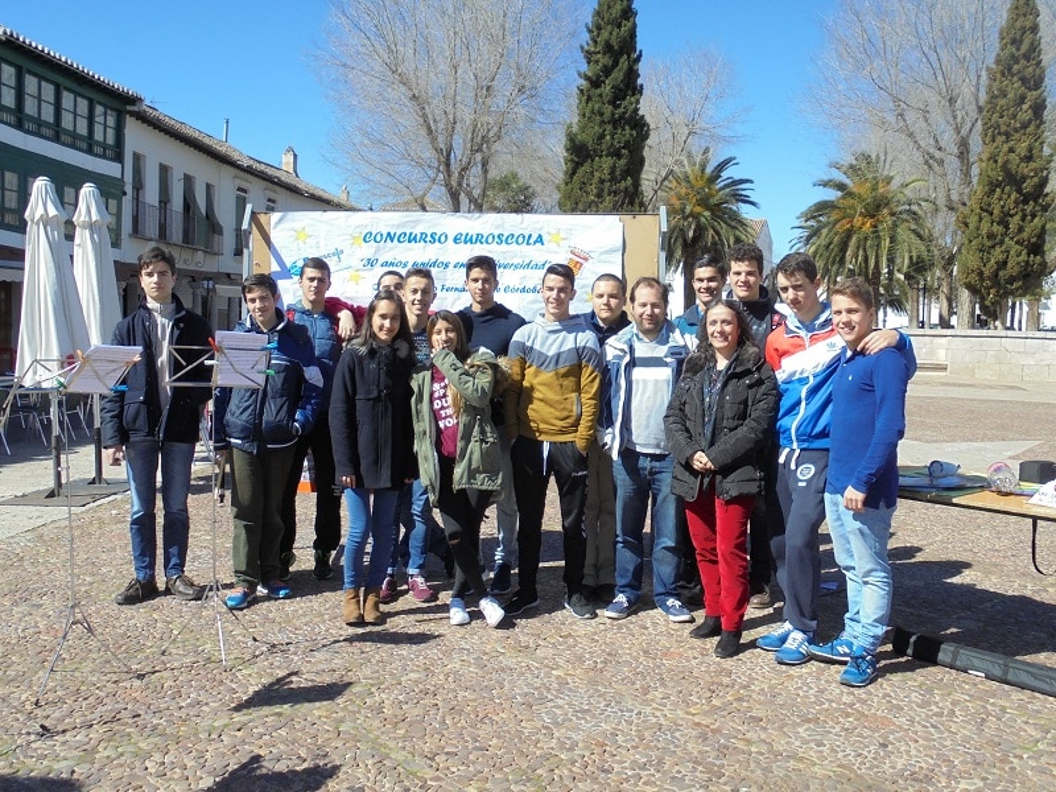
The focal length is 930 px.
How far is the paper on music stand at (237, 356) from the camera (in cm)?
447.3
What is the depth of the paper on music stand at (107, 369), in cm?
423.4
